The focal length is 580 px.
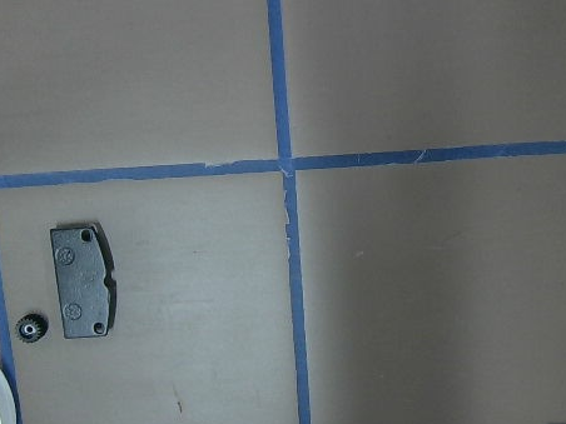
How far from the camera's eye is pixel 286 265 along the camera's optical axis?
46.1 cm

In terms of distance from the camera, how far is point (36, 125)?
1.508 ft

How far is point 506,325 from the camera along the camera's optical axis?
45.5 centimetres

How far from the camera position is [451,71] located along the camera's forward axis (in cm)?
43.4

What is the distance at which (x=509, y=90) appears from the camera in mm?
432

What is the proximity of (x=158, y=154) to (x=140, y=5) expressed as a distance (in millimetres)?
110

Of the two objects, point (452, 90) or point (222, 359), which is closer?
point (452, 90)

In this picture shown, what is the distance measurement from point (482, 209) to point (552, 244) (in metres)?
0.06

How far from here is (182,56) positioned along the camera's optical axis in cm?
44.6

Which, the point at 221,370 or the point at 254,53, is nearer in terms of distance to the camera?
the point at 254,53

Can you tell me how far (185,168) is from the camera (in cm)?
45.6

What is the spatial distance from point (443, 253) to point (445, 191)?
0.05 m

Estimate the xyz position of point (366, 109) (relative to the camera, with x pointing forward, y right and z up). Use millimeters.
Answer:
(441, 63, 78)

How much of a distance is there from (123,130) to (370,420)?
1.004ft

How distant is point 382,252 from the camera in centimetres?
45.5

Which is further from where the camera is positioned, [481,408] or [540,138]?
[481,408]

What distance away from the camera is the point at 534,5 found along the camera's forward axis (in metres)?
0.42

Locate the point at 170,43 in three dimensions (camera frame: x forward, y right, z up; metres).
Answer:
(0.445, -0.083, 0.126)

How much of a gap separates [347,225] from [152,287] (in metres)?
0.16

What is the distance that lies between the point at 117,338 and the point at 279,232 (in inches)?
6.30

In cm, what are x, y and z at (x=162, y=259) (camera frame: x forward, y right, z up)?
(46.7, -9.6, -3.8)
